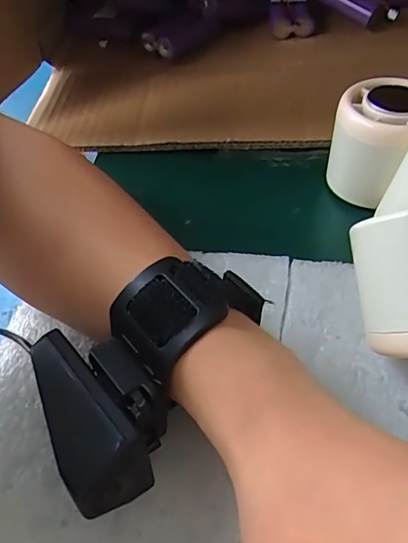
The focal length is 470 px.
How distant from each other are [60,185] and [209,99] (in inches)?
6.34

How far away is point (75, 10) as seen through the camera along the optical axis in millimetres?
418

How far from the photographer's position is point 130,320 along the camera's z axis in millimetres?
170

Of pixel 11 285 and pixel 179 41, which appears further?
pixel 179 41

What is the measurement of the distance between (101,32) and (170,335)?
349 millimetres

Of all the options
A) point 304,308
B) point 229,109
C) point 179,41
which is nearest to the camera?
point 304,308

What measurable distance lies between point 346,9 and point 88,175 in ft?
0.97

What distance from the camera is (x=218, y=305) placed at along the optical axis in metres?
0.17

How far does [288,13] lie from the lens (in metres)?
0.39

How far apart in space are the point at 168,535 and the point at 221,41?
36.4cm

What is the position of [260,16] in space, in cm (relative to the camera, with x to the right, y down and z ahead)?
(4.8, -22.1, 40.8)

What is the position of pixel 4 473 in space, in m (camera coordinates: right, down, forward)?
(-0.081, 0.082, 0.191)

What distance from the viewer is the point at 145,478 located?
17.1cm

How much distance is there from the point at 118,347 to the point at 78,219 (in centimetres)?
6.4

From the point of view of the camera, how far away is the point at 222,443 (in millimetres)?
144

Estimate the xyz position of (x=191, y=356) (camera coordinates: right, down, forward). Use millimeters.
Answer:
(-4, 28, 157)

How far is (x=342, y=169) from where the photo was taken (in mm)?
268

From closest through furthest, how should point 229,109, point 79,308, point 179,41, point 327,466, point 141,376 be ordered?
point 327,466 < point 141,376 < point 79,308 < point 229,109 < point 179,41

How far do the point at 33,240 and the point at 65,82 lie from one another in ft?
0.78

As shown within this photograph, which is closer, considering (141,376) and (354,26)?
(141,376)

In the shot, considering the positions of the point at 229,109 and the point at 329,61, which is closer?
the point at 229,109

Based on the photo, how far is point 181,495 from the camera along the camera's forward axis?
184 millimetres

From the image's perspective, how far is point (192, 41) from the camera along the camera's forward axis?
392 mm
